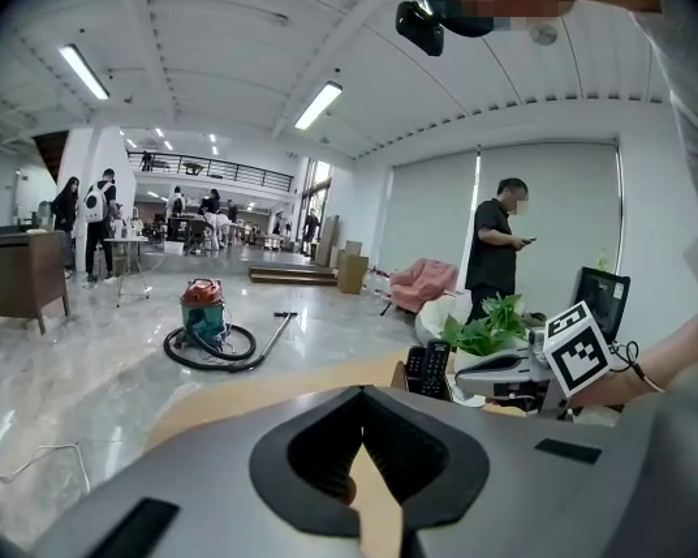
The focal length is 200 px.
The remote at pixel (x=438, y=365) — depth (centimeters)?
~34.7 centimeters
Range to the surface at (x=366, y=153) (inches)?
~149.0 inches
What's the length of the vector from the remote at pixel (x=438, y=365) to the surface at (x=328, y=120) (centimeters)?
~374.0 centimeters
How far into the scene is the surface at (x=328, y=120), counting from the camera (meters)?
~2.786 meters
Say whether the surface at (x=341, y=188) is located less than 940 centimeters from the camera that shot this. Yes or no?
yes
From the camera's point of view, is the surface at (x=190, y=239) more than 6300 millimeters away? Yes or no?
no
